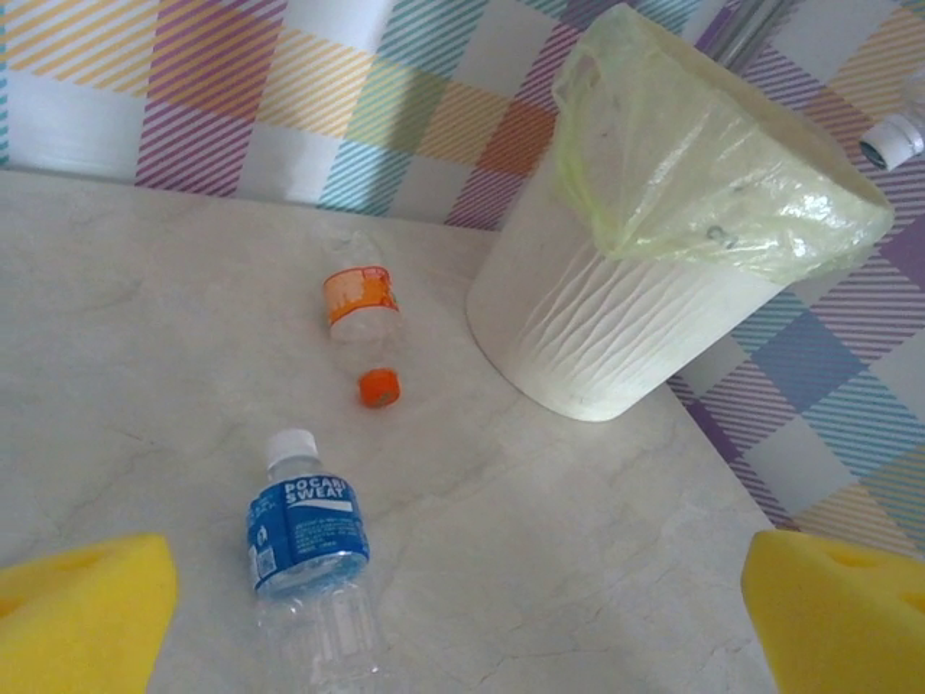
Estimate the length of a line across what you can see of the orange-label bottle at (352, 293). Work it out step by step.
Real size ≈ 5.4 cm
Endpoints: (326, 299), (391, 285)
Apparent size = sqrt((391 - 326)^2 + (299 - 285)^2) = 66 px
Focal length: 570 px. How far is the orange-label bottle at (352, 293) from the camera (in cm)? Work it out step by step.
Distance = focal length * real size / apparent size = 570 * 5.4 / 66 = 46.6 cm
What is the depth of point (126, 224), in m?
0.454
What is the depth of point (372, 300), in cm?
45.6
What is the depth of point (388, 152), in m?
0.595
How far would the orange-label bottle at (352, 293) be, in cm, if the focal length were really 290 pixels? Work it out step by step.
Distance = focal length * real size / apparent size = 290 * 5.4 / 66 = 23.7 cm
